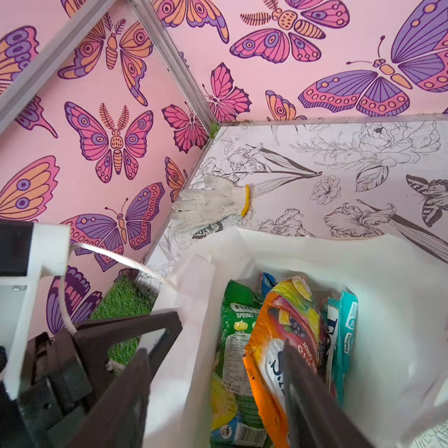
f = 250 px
Tell me how much farther the gripper must advance to line up with the teal packet at [345, 329]. Give it in millimeters. Reply in plain English.
Answer: Approximately 134mm.
Does the orange packet at [281, 322] lie left or right of the jaws? Reply in plain English.
Answer: Hmm, right.
L/R offset to the teal packet at [345, 329] from the tips in millimeters? Reply in plain English.
Answer: 148mm right, more or less.
By how much, and which way, is the green packet at [235, 333] off to the side of the gripper in millimeters? Reply in plain English.
Answer: Approximately 26mm right.
How far away along the pointing direction is the orange packet at [281, 322] from the gripper fingertips in millimeters? Reply in plain English.
Answer: Approximately 109mm.
In the direction the fingers point, how far is the green packet at [235, 333] ahead of the jaws in millimeters? Reply in plain English.
Answer: The green packet at [235, 333]: 133mm.
